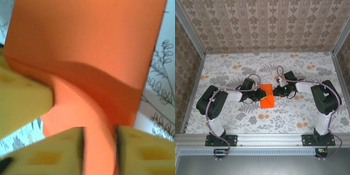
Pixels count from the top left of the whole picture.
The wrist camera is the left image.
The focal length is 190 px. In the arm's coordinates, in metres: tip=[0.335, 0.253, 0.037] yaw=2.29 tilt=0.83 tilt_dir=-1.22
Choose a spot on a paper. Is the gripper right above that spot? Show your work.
Paper: at (92, 9)
Going straight down, the gripper lands at: (125, 121)
Gap right in the picture: about -0.018 m
Gap up in the picture: about 0.063 m
Picture right, in the arm's axes = (cos(yaw), sin(yaw)) = (cos(2.29), sin(2.29)) = (-0.659, 0.752)
Picture up, in the arm's axes = (-sin(yaw), cos(yaw)) = (-0.752, -0.659)
Move = gap right * picture right + gap up * picture up = -0.018 * (-0.659, 0.752) + 0.063 * (-0.752, -0.659) = (-0.036, -0.055) m
Target = tip + move = (0.335, 0.253) + (-0.036, -0.055) = (0.299, 0.198) m
Distance to move = sqrt((-0.036)^2 + (-0.055)^2) = 0.066 m
Lined up (within 0.02 m)? 0.066 >= 0.02, so no
